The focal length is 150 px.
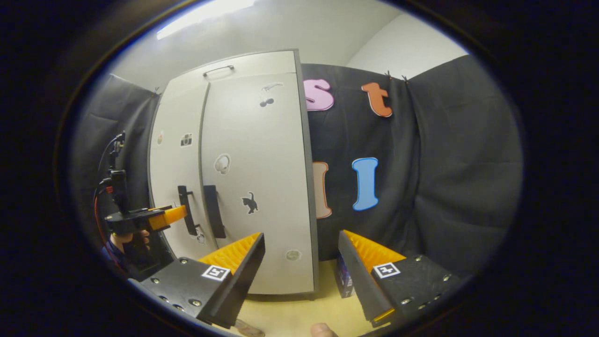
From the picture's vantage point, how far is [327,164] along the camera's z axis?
70.5 cm

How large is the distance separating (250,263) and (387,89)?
3.624 feet

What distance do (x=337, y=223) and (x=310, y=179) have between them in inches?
19.57

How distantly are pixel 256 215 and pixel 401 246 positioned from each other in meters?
1.03

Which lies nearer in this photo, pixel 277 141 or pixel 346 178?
pixel 277 141

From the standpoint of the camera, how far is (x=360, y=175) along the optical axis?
71.6 centimetres

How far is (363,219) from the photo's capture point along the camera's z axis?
0.74 metres

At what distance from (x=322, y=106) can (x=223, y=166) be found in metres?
0.59

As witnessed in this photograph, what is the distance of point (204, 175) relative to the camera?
1.093 ft

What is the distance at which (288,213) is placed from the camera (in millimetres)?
356

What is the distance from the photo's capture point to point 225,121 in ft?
1.11

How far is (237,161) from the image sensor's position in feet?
1.12

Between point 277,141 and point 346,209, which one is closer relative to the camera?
point 277,141

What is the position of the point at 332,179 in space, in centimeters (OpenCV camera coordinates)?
(15.6, 3.8, 71.2)

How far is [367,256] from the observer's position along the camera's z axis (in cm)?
9.2

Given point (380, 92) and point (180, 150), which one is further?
point (380, 92)

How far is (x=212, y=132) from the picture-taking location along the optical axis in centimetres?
33.6

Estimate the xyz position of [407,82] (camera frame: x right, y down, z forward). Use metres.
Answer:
(0.792, -0.748, 0.695)

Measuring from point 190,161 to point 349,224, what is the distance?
0.79 metres

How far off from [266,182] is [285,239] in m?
0.18

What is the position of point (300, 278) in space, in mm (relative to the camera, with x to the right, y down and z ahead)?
(0, 387, 366)
